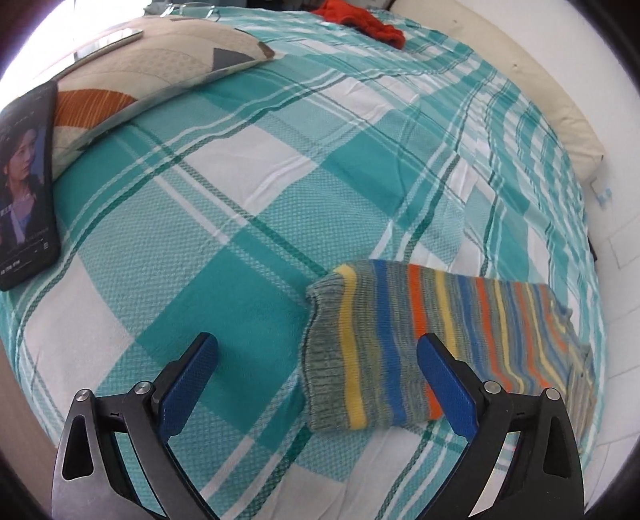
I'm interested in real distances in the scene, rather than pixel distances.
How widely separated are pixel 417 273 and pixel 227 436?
14.6 cm

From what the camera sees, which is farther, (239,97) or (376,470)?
(239,97)

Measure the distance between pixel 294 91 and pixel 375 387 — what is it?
0.273 meters

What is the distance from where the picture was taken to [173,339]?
10.0 centimetres

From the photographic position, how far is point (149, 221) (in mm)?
120

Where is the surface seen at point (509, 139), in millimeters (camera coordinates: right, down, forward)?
(722, -471, 617)

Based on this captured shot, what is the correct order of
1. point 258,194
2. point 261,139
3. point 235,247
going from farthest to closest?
point 261,139 → point 258,194 → point 235,247

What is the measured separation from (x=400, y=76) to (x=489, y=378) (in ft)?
1.803

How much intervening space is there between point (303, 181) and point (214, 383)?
13.8 centimetres

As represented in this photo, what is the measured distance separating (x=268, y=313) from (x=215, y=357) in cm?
3.5

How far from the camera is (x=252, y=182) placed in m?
0.154

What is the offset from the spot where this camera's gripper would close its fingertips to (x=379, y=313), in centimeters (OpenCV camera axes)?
(3.5, -0.8, 0.3)

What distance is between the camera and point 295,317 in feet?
0.409

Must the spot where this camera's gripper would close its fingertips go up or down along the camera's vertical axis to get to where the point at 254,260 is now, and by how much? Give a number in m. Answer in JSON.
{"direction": "up", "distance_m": 0.037}

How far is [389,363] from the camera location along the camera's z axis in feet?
0.405

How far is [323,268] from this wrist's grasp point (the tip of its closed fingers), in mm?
35

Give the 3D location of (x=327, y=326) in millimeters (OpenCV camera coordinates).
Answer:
(5, 30, 117)

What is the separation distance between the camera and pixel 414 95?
0.336 meters

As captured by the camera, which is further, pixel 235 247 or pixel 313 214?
pixel 313 214

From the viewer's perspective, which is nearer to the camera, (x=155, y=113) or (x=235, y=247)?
(x=235, y=247)

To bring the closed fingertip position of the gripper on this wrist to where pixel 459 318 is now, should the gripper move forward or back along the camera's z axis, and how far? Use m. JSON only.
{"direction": "forward", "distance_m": 0.024}

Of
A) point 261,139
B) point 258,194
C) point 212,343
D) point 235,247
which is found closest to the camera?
point 212,343

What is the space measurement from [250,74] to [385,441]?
35.7 centimetres

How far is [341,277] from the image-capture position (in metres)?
0.128

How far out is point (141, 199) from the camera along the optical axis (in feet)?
0.403

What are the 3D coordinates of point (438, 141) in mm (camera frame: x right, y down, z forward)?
(144, -146, 240)

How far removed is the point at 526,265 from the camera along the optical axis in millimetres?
230
